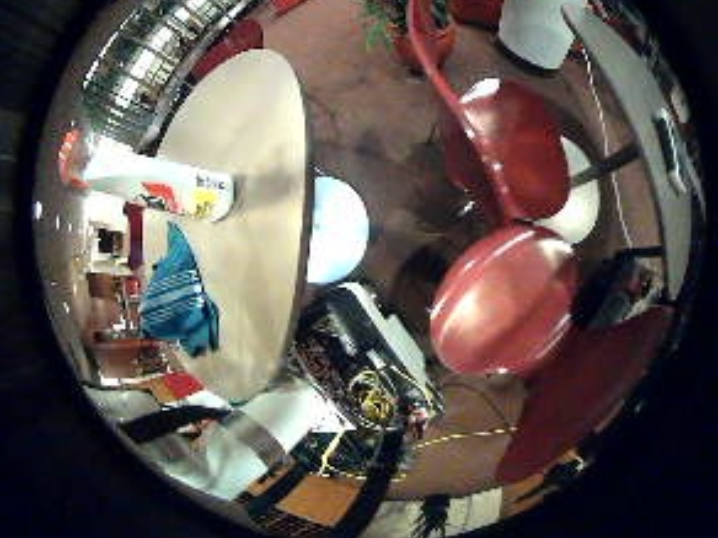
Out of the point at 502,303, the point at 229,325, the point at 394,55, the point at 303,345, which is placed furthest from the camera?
the point at 394,55

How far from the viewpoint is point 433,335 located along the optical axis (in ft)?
1.658

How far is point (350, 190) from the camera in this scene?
3.111 ft

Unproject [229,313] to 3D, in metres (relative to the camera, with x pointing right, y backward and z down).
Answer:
(-0.194, -0.257, 0.079)

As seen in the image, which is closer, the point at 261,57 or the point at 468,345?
the point at 261,57

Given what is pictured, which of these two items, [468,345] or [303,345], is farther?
[468,345]

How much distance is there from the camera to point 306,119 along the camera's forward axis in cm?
17.1

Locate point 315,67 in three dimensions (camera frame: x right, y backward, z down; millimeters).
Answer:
(-414, -915, -1620)

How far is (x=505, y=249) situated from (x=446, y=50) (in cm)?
117.1

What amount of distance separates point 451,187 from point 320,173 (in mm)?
784

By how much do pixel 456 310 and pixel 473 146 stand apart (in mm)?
505

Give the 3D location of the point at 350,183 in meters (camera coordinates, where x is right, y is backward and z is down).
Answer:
(-0.054, -0.984, -0.488)

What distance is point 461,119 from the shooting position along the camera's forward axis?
0.350ft

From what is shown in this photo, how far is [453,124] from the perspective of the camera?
0.128 m

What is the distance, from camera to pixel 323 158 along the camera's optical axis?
1.014m

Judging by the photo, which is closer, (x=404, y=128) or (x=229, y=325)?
(x=229, y=325)

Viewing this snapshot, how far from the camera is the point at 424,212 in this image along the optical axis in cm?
89.0

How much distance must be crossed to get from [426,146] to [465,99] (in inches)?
19.36

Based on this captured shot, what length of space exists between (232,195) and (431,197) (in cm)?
89.8

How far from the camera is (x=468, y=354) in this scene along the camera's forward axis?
52.5 centimetres

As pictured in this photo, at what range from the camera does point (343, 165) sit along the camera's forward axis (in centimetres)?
98.3

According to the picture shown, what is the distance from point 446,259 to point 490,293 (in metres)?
0.437

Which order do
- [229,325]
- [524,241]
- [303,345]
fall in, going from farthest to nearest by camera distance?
[524,241] → [303,345] → [229,325]
